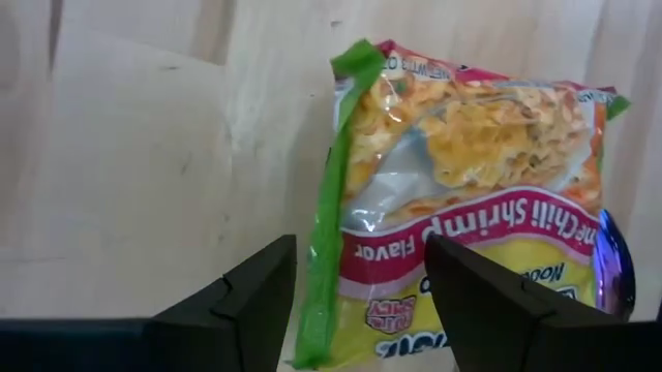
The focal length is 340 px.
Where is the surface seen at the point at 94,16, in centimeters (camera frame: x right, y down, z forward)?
(-6.7, -4.9, 9.3)

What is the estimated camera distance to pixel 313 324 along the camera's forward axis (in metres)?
0.106

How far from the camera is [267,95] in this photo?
114 mm

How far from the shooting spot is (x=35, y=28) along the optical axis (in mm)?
88

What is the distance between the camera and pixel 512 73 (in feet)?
0.514

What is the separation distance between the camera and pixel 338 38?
12.2 cm

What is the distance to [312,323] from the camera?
0.106 meters

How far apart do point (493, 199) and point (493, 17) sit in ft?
0.307

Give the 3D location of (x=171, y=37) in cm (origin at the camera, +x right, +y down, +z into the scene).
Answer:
(-4.9, -4.6, 10.1)

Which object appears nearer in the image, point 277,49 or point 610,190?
point 277,49

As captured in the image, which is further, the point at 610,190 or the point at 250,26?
the point at 610,190

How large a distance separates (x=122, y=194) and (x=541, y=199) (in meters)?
0.136

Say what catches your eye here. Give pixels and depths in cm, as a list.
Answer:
- packet (467, 177): 10.0 cm

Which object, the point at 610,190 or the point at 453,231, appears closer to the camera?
the point at 453,231

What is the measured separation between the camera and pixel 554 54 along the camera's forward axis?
0.545 ft

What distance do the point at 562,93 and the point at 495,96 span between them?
32 mm

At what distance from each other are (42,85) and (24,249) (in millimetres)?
46

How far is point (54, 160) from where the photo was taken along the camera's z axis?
0.093m
